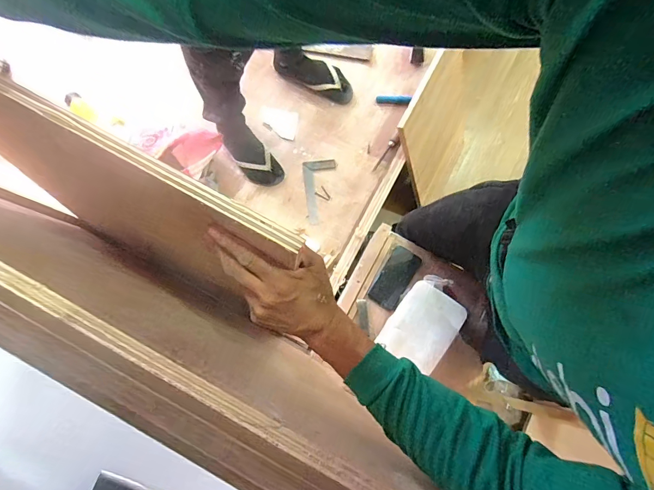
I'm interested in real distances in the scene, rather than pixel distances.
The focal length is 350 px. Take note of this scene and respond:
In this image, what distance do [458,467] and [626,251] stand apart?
258 mm

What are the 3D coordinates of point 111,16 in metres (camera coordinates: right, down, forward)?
(-0.160, -0.170, 0.256)

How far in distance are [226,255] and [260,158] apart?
2.489 ft

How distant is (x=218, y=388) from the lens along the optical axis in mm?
318

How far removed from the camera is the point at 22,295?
32.2 centimetres

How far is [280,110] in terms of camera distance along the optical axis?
1138mm

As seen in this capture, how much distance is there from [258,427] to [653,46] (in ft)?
1.14

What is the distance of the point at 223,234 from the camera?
36.3 centimetres

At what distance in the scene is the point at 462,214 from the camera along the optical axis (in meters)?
0.73

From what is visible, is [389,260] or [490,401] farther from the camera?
[490,401]

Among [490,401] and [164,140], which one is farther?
[490,401]

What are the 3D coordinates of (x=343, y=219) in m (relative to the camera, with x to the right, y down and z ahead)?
(0.050, -0.080, 1.094)

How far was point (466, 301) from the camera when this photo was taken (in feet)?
2.86

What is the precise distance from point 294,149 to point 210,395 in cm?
92.2

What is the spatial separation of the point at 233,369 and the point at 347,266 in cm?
64.4

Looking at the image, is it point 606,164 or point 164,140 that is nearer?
point 606,164

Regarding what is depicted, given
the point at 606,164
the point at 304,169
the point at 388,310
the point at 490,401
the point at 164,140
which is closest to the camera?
the point at 606,164

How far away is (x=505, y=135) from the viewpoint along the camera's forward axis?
154.7 centimetres

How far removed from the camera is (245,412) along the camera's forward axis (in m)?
0.31

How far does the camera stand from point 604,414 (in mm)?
261

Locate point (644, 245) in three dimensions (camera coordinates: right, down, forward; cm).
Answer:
(16.8, 0.0, 18.8)

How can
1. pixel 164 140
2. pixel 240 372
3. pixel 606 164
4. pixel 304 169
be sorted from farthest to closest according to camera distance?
1. pixel 304 169
2. pixel 164 140
3. pixel 240 372
4. pixel 606 164

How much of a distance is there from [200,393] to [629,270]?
0.33m
